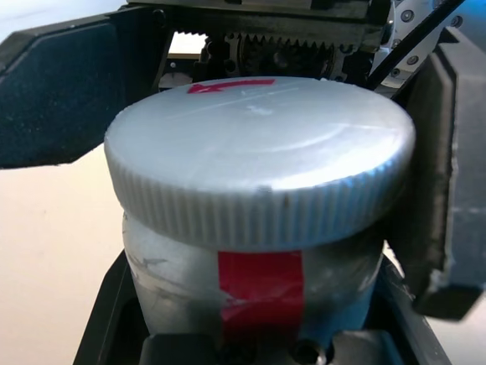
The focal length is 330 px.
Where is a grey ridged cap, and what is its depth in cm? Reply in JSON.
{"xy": [265, 164], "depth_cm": 5.9}
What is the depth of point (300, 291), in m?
0.065
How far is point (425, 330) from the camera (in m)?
0.077
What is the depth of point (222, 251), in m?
0.063
